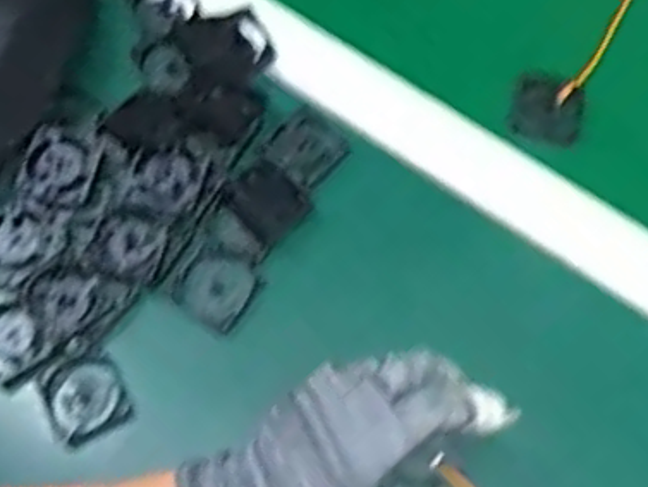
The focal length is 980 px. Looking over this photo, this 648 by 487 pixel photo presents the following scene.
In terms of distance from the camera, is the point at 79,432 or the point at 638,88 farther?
the point at 638,88

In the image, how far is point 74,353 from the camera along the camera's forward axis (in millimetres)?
516

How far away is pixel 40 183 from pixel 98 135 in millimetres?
43

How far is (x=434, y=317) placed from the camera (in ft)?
1.87

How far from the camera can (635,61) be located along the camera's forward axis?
70.8 cm

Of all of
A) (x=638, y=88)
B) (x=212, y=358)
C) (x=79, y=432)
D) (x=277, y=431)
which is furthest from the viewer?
(x=638, y=88)

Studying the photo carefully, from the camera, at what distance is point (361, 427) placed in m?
0.43

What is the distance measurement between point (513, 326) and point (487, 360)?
0.03 meters

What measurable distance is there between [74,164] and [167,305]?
0.09m

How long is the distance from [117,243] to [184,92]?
0.10 metres

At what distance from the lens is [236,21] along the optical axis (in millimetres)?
593

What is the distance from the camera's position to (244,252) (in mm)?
539

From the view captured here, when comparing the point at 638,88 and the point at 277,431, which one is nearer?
the point at 277,431

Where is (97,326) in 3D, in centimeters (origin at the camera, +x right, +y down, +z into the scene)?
(-12.0, 4.4, 51.8)

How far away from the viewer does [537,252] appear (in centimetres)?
56.3

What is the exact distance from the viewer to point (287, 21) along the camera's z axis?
0.61 meters

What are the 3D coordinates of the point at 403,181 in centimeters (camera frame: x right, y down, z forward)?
(4.5, -3.6, 55.9)

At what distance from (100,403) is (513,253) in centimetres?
24.5

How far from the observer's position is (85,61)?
1.848 feet

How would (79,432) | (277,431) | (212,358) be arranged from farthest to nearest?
(212,358) → (79,432) → (277,431)

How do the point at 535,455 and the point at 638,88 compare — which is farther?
the point at 638,88

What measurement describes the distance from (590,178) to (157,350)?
0.36 m

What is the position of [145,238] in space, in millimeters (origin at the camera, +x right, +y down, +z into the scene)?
(-98, -3, 533)
